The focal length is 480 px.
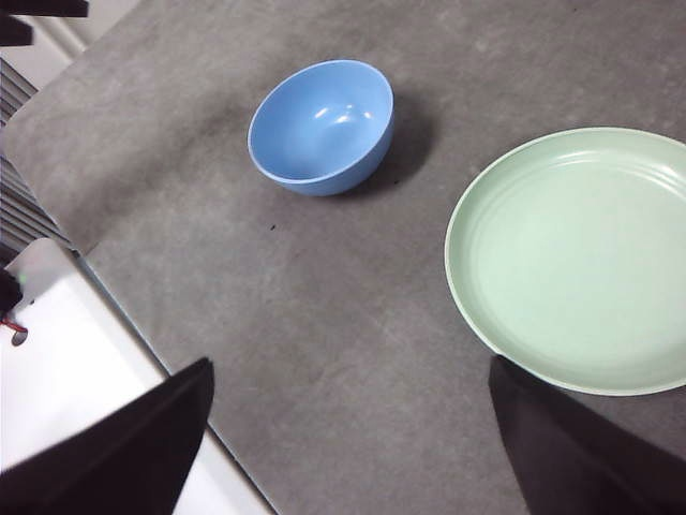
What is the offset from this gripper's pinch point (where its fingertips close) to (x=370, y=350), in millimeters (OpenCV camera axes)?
(13, 42, 246)

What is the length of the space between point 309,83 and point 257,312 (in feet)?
0.73

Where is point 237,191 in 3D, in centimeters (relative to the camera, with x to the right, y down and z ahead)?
(-11.5, -6.5, 48.7)

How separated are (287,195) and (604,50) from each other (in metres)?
0.31

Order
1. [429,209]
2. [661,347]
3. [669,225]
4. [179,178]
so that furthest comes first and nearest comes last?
[179,178]
[429,209]
[669,225]
[661,347]

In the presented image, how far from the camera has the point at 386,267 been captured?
396 mm

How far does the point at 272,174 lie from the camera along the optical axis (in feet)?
1.37

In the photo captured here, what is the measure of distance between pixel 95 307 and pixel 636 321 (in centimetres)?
45.9

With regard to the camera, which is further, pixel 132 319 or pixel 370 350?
pixel 132 319

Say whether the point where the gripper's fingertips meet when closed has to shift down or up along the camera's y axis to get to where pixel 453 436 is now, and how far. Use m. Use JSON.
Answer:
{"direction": "down", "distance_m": 0.091}

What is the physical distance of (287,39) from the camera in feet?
1.87

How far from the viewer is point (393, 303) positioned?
0.38m

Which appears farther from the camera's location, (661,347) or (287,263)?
(287,263)

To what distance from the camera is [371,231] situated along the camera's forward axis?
41.6 centimetres

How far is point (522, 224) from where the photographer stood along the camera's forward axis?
371 mm

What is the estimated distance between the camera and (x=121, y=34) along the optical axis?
0.69 meters

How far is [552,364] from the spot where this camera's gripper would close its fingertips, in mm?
236

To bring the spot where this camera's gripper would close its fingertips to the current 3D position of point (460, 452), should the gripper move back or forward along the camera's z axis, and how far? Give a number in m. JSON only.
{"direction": "forward", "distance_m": 0.195}

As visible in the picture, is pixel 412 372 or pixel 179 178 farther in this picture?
pixel 179 178

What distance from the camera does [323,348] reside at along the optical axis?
1.250 feet

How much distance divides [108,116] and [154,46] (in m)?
0.12

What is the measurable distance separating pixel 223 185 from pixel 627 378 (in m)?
0.39

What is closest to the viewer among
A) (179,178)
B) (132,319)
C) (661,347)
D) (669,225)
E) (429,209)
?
(661,347)

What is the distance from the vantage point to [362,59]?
1.701ft

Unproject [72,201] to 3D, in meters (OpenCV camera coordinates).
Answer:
(-0.320, -0.063, 0.556)

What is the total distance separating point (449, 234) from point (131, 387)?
298 millimetres

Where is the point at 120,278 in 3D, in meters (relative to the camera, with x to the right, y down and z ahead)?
(-0.228, 0.022, 0.480)
